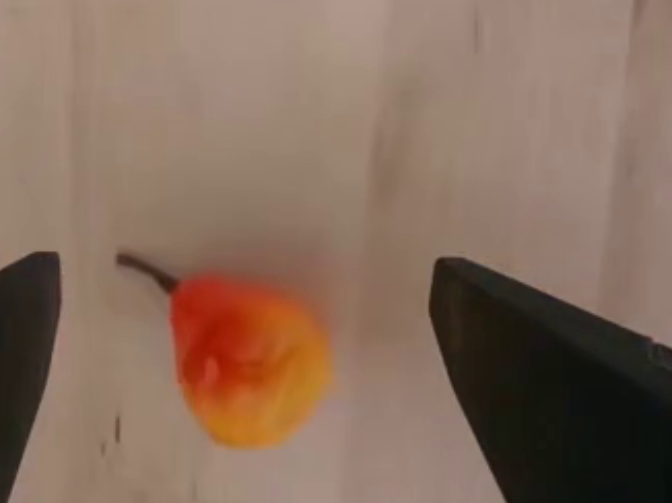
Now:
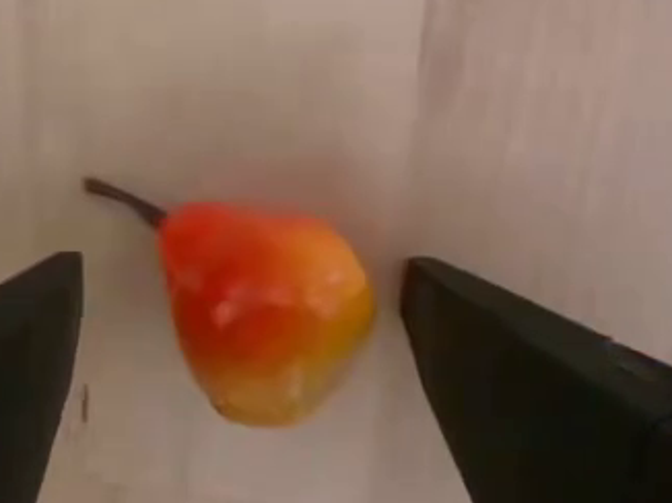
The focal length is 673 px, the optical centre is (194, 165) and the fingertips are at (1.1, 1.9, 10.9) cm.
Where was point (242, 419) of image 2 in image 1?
[227, 442]
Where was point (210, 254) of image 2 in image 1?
[209, 312]
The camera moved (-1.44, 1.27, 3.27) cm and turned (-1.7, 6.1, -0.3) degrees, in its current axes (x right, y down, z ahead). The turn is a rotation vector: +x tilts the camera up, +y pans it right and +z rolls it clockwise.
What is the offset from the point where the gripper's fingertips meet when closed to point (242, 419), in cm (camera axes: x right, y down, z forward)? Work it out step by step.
Match in image 1: (227, 442)
Lens distortion: small
With the camera's turn undone = (227, 442) rotated by (1.7, -6.1, 0.3) degrees = (154, 419)
Disparity in x = 154 - 242 = -88 px
Pixels from centre = 154 - 194 = -40 px
Depth = (focal length × move right - pixels from centre × move ahead) / disparity = (673 × (-1.44) - (-40) × 3.27) / (-88) = (-969.12 - (-130.8)) / (-88) = -838.32 / (-88) = 9.5 cm
Right of the camera = (x - centre x) × depth / focal length = (242 - 194) × 9.5 / 673 = 0.7 cm
Down from the camera = (y - centre y) × depth / focal length = (419 - 165) × 9.5 / 673 = 3.6 cm
Offset = (right, down, depth) - fingertips = (0.7, 3.6, 9.5) - (1.1, 1.9, 10.9) = (-0.4, 1.7, -1.4) cm
Is that point where the fingertips would close? maybe
